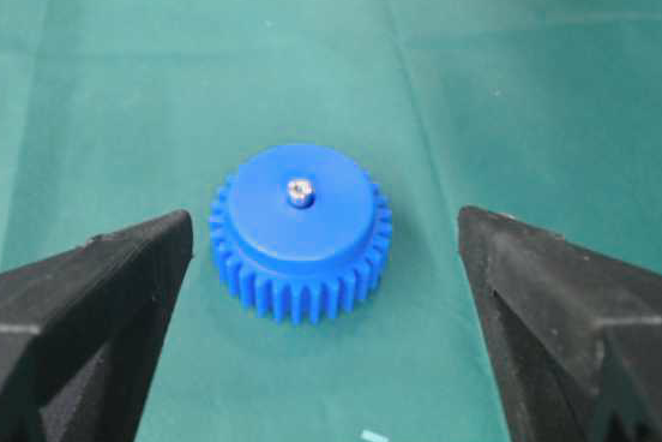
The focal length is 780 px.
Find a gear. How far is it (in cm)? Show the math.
Location: (301, 228)
Edges: (210, 234), (391, 234)
Size in the image = 391 - 210 = 181 px
Real size ≈ 9.0 cm
Distance = focal length · real size / size in the image = 780 · 9.0 / 181 = 38.8 cm
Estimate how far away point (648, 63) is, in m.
0.504
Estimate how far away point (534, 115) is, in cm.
47.0
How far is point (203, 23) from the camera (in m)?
0.511
